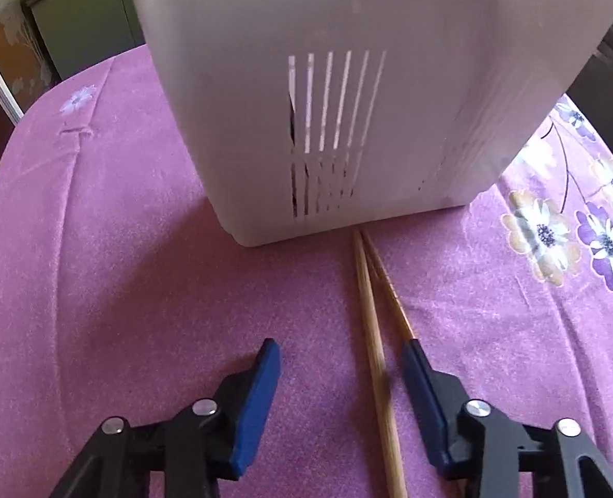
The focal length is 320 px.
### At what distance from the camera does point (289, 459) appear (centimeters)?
10.8 cm

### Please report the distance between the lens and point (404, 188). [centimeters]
12.8 cm

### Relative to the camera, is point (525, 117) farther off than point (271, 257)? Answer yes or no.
no

